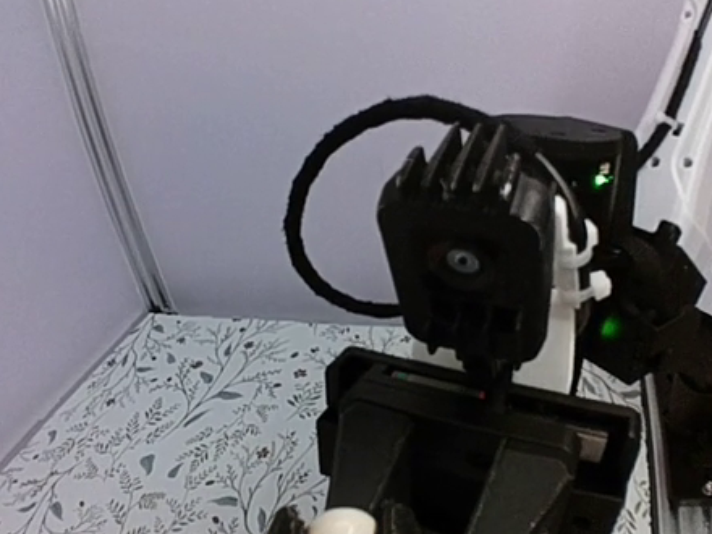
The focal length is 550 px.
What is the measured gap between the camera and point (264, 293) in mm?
836

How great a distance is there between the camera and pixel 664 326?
233 millimetres

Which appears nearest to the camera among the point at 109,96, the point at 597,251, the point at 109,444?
the point at 597,251

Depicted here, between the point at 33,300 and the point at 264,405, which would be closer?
the point at 264,405

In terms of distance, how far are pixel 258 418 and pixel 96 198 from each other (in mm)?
440

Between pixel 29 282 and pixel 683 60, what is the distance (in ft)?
2.491

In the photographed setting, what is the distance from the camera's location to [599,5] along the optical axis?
19.67 inches

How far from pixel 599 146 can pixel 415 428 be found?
122mm

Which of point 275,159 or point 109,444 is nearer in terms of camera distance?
point 109,444

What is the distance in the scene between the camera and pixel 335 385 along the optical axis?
17.8 centimetres

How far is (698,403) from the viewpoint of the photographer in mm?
410

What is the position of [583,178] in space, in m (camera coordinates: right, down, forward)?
(0.083, -0.032, 0.189)

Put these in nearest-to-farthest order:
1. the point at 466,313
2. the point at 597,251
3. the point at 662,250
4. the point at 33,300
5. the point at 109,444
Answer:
1. the point at 466,313
2. the point at 597,251
3. the point at 662,250
4. the point at 109,444
5. the point at 33,300

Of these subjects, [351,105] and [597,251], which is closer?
[597,251]

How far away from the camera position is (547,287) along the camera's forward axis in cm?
11.5

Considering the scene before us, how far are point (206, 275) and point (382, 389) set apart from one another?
0.738 metres

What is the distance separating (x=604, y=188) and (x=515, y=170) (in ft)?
0.363

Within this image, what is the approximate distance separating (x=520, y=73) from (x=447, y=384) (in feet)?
1.625

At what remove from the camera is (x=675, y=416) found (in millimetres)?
440

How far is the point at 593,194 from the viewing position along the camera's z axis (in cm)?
19.1

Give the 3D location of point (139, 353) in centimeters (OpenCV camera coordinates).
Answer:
(-31.1, 12.6, 75.0)

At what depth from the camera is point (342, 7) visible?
1.916ft

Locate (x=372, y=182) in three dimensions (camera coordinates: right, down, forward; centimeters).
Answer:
(2.1, -10.6, 68.7)
